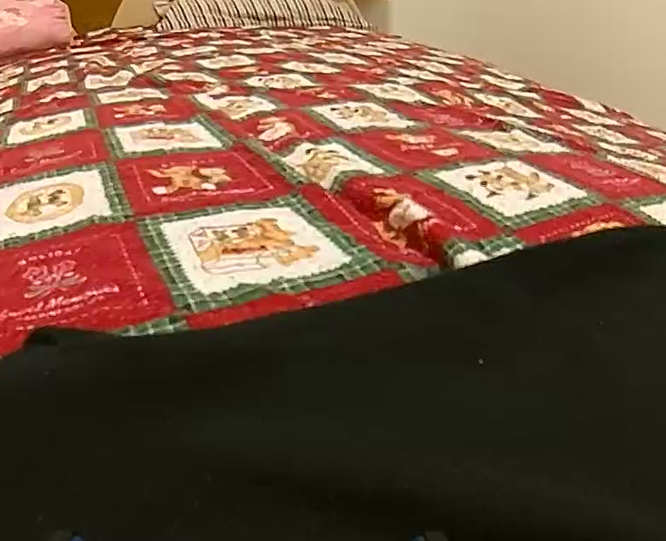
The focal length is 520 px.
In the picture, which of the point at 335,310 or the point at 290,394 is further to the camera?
the point at 335,310

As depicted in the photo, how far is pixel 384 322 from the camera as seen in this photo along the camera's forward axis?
0.17m

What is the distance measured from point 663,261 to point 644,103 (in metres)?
1.61

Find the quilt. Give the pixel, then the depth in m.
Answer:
(57,265), 0.226 m

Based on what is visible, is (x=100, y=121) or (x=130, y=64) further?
(x=130, y=64)

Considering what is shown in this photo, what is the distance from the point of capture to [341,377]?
0.15 m

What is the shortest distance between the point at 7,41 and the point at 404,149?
121.0cm

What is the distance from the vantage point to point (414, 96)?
1.872 ft

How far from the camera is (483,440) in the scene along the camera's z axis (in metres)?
0.13

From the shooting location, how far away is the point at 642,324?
0.18 m

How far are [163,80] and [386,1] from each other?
5.418 ft

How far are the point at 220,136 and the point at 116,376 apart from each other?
0.30m

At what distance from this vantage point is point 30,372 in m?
0.13

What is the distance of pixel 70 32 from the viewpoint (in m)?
1.17

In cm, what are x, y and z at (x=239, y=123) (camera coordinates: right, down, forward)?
(-7.6, -13.0, 43.5)

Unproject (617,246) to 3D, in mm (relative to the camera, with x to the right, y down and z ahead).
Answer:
(130, -18, 214)

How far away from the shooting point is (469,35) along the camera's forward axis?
7.007 feet

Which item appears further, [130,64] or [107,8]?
[107,8]
